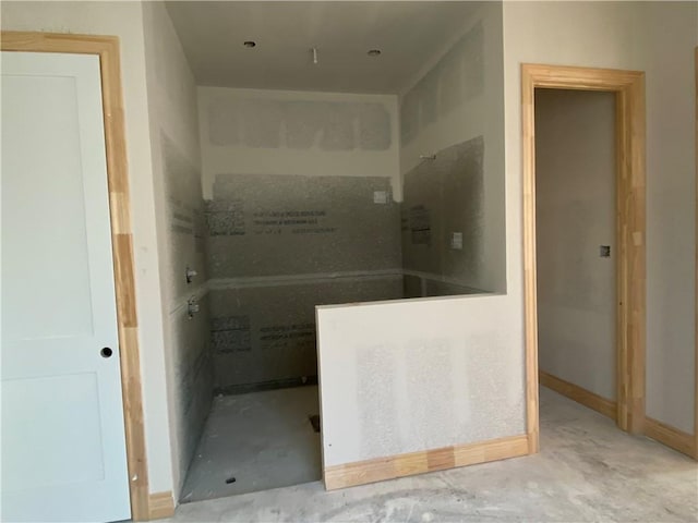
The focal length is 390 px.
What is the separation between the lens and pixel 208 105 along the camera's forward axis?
3.70 metres

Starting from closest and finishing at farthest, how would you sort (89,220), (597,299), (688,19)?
(89,220) < (688,19) < (597,299)

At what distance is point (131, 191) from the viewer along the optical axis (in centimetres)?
199

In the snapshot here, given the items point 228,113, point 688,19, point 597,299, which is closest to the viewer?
point 688,19

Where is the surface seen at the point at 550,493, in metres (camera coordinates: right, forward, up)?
(1.10, 2.13, -1.26)

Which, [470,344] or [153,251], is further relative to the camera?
[470,344]

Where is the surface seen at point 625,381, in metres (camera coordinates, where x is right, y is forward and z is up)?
(1.96, 2.77, -0.85)

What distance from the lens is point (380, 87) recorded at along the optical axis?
152 inches

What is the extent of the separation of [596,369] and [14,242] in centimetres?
391

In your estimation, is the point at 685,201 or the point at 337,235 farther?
the point at 337,235

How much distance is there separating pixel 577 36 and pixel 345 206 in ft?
7.68

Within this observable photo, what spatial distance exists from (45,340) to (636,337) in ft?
11.7

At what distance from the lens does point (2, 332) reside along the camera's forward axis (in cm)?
188

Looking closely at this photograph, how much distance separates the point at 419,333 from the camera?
2.34 metres

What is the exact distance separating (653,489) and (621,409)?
2.54ft

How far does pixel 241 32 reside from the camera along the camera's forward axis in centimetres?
271

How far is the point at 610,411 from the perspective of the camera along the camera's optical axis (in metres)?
2.97

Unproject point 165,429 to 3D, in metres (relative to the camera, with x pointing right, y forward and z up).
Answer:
(-0.97, 2.06, -0.89)

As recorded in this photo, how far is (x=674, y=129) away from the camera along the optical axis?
2.47m

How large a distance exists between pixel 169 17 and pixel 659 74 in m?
3.19

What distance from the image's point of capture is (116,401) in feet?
6.56

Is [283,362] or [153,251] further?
[283,362]

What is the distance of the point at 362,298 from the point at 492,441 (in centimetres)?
201
